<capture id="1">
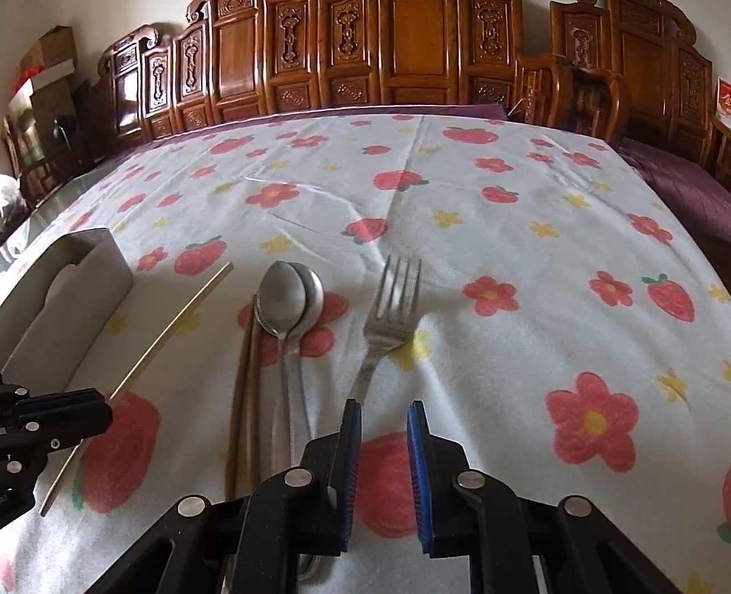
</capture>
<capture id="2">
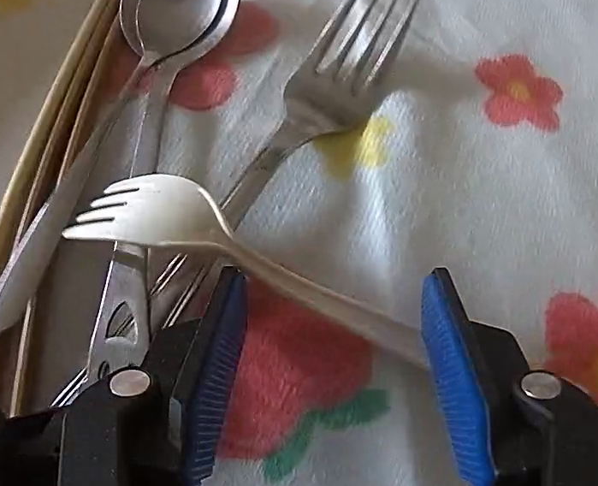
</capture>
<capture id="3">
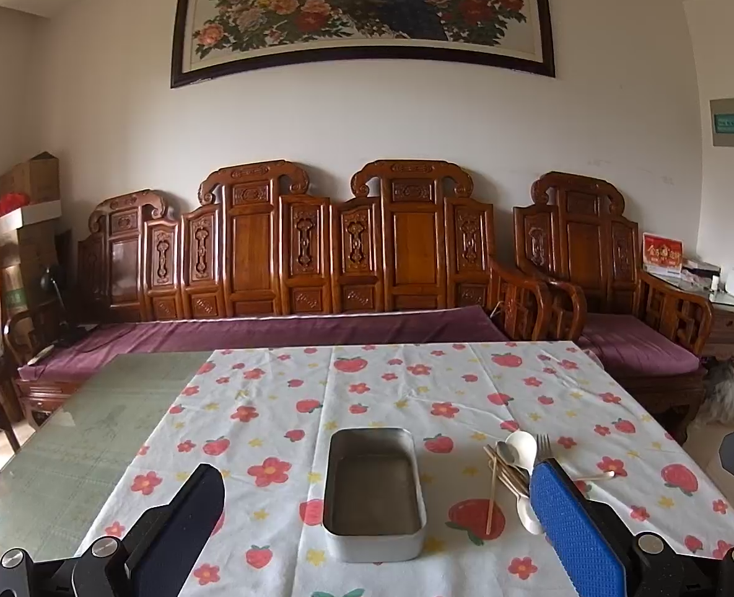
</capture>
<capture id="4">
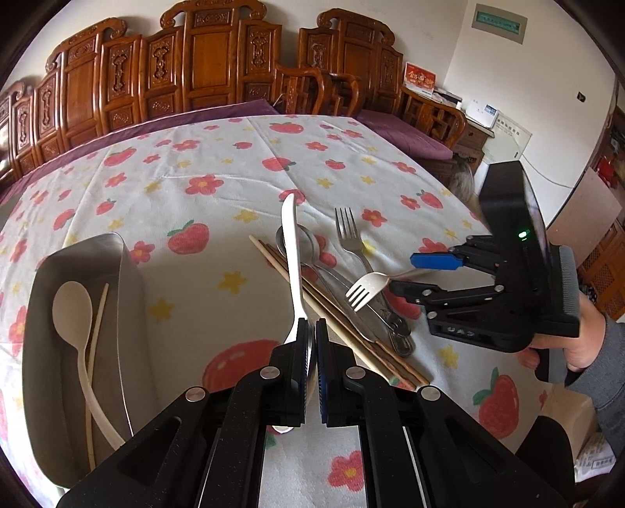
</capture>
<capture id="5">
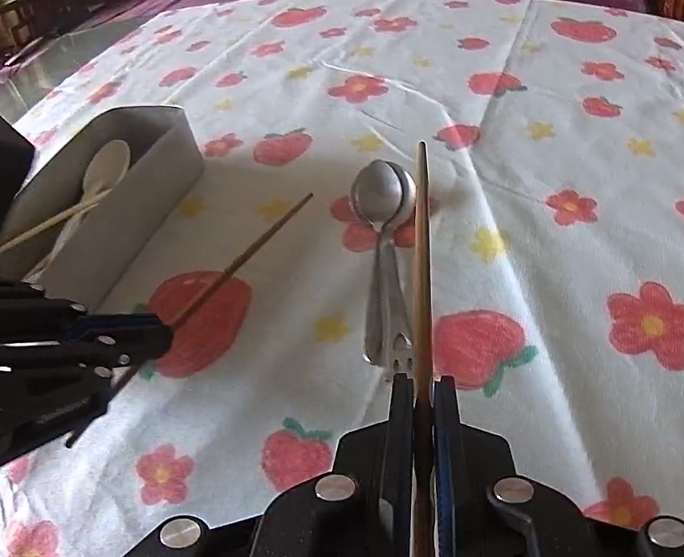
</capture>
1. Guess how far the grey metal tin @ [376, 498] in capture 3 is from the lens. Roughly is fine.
The grey metal tin @ [376, 498] in capture 3 is at a depth of 0.47 meters.
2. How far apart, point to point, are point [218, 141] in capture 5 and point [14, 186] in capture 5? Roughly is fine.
The straight-line distance between point [218, 141] in capture 5 and point [14, 186] in capture 5 is 0.32 meters.
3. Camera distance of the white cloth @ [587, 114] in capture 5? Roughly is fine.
The camera sees the white cloth @ [587, 114] in capture 5 at a depth of 0.36 meters.
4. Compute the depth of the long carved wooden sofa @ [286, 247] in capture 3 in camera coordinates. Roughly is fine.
The distance from the camera to the long carved wooden sofa @ [286, 247] in capture 3 is 1.62 meters.
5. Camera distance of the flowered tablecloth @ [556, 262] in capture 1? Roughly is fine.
Judging by eye, the flowered tablecloth @ [556, 262] in capture 1 is 0.22 meters from the camera.
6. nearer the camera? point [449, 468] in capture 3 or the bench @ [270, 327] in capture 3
Between point [449, 468] in capture 3 and the bench @ [270, 327] in capture 3, the one closer to the camera is point [449, 468] in capture 3.
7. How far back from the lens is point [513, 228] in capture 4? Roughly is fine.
Relative to the camera, point [513, 228] in capture 4 sits at a depth of 0.09 meters.
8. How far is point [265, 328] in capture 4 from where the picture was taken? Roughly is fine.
In camera coordinates, point [265, 328] in capture 4 has a depth of 0.19 meters.
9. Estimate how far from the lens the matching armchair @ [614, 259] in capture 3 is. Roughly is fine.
The matching armchair @ [614, 259] in capture 3 sits 1.57 meters from the camera.
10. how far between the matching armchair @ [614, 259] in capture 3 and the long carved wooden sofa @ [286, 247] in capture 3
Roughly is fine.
The distance separating the matching armchair @ [614, 259] in capture 3 and the long carved wooden sofa @ [286, 247] in capture 3 is roughly 1.54 meters.
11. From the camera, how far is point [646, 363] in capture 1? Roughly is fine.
Looking through the camera, point [646, 363] in capture 1 is about 0.15 meters away.
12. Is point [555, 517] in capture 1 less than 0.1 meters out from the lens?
yes
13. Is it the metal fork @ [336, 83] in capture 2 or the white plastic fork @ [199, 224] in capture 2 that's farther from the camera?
Given the metal fork @ [336, 83] in capture 2 and the white plastic fork @ [199, 224] in capture 2, the farther one from the lens is the metal fork.
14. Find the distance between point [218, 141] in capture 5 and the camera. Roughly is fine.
Measured from the camera, point [218, 141] in capture 5 is 0.42 meters away.
